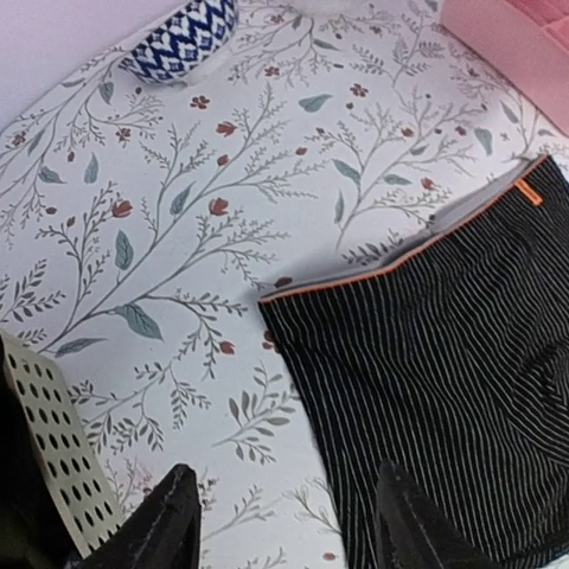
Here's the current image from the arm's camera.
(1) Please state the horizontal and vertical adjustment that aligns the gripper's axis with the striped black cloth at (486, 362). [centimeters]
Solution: Right by 13.8 cm, down by 7.4 cm.
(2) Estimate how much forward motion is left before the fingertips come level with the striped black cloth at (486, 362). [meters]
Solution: 0.143 m.
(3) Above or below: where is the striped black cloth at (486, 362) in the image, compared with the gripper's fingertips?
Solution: Above.
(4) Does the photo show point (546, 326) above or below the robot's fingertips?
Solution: Above.
